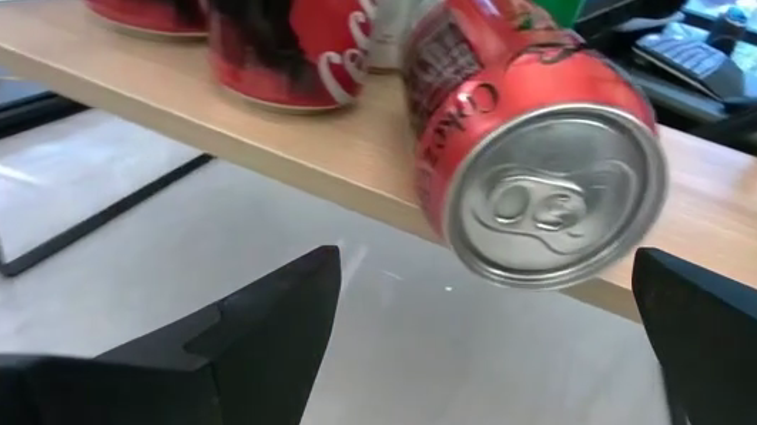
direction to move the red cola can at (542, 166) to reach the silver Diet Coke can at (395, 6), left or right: left
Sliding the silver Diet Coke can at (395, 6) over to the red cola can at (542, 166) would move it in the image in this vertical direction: down.
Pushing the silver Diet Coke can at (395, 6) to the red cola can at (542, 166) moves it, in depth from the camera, closer
